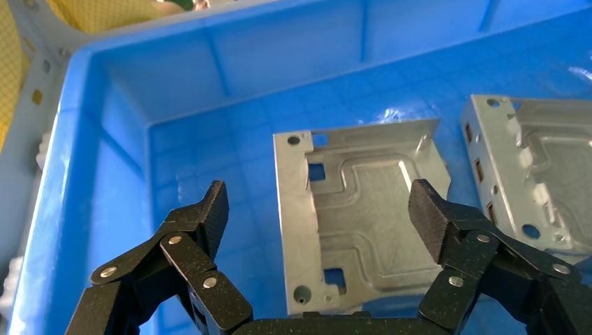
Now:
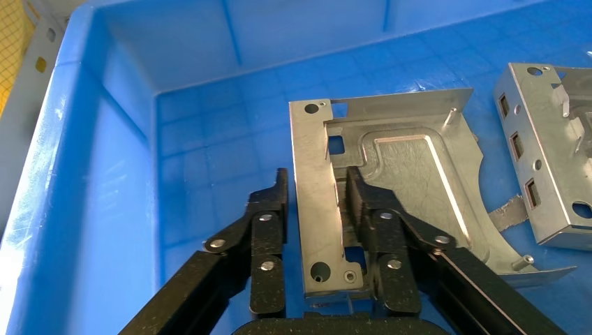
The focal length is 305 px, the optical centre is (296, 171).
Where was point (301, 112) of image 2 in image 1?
[284, 144]
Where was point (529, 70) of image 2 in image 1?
[488, 101]
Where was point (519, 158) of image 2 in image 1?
[480, 182]
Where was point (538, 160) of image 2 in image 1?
[495, 185]
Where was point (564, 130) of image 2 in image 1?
[517, 158]
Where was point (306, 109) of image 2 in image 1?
[289, 141]
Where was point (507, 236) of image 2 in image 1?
hidden
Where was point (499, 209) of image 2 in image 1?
hidden
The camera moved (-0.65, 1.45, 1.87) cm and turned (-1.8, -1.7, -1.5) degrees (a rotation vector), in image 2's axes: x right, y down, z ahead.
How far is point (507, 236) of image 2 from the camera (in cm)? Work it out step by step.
In image 1: hidden, so can't triangulate
Estimated depth ≈ 17.5 cm
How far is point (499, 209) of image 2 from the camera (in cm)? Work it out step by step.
In image 1: hidden, so can't triangulate
Estimated depth ≈ 18.4 cm
